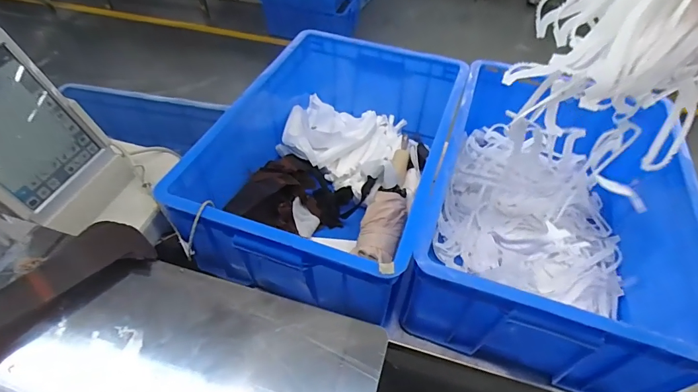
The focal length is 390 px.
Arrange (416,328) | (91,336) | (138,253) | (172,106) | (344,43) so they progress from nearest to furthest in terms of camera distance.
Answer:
(91,336) < (138,253) < (416,328) < (344,43) < (172,106)

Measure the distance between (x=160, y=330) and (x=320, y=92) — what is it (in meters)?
0.70

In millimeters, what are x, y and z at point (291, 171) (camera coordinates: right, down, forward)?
(-109, -47, 745)

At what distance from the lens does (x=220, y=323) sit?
1.158 ft

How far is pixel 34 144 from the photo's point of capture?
503mm

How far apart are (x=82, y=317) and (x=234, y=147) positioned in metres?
0.39

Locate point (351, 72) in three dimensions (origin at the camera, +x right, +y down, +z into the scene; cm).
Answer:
(0.5, -27.1, 86.4)

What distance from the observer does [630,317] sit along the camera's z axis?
2.039 feet

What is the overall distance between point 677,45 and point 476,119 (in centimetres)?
44.9

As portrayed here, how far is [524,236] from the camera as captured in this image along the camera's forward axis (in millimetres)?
713

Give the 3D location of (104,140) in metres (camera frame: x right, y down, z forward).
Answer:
(-0.361, -0.082, 0.581)

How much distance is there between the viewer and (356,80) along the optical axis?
2.868 feet

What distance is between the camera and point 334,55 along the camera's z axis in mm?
841

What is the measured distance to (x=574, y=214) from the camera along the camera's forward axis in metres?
0.74

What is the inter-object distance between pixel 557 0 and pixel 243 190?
0.55 m

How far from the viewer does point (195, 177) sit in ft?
1.95

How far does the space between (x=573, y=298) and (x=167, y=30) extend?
8.638ft

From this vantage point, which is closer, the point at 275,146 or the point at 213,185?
the point at 213,185

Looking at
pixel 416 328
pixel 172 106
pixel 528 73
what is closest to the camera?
pixel 528 73

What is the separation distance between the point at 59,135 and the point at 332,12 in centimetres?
181.1

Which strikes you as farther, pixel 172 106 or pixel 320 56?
pixel 172 106

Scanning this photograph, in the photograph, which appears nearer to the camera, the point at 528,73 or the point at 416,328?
the point at 528,73

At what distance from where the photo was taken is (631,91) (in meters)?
0.44
